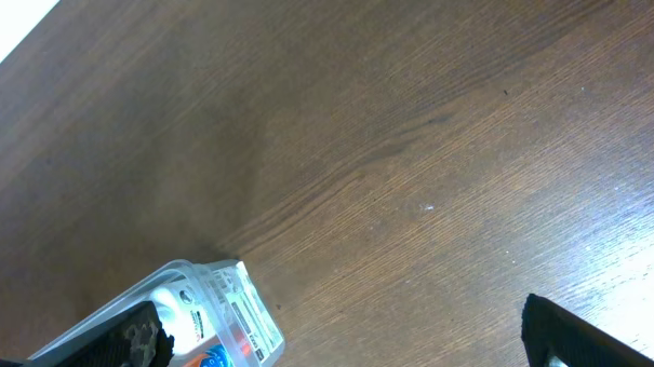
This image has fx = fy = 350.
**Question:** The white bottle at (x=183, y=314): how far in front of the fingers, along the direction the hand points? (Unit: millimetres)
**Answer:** 148 mm more.

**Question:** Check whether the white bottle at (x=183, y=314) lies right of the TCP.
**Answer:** No.

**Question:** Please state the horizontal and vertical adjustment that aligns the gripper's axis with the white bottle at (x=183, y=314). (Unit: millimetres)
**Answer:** It's 120 mm to the left and 140 mm down in the gripper's frame.

